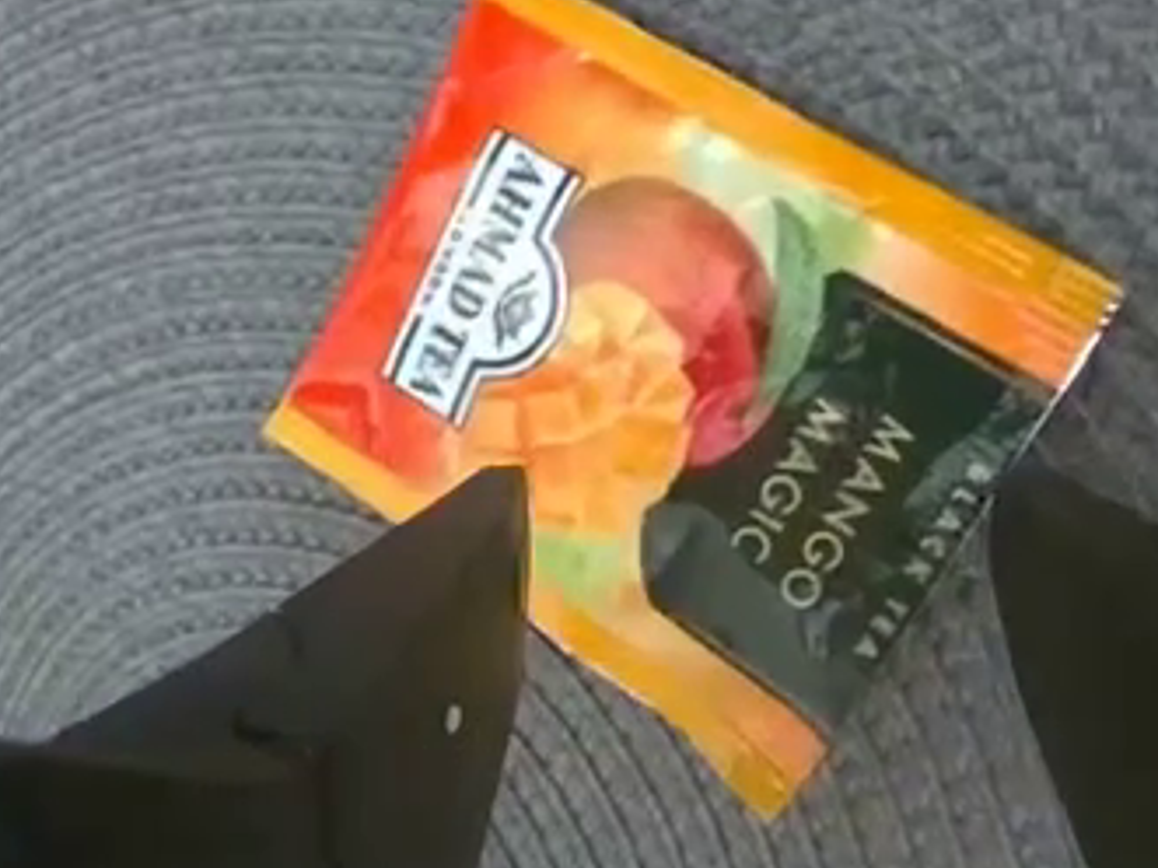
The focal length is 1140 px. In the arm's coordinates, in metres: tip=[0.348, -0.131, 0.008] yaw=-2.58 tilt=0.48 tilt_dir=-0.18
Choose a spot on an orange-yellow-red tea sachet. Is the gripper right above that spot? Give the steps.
Orange-yellow-red tea sachet: at (680, 313)
Spot straight below the gripper: (797, 498)
Offset right in the picture ≈ -0.012 m
Offset up in the picture ≈ 0.020 m
Picture right, in the arm's axes = (cos(yaw), sin(yaw)) = (cos(-2.58), sin(-2.58)) = (-0.846, -0.533)
Picture up, in the arm's axes = (-sin(yaw), cos(yaw)) = (0.533, -0.846)
Move = offset right × picture right + offset up × picture up = -0.012 × (-0.846, -0.533) + 0.020 × (0.533, -0.846) = (0.021, -0.011) m
Goal = tip + move = (0.348, -0.131) + (0.021, -0.011) = (0.369, -0.142) m
Distance to move = √(0.021² + (-0.011)²) = 0.024 m
Lined up (within 0.02 m)? 0.024 ≥ 0.02, so no
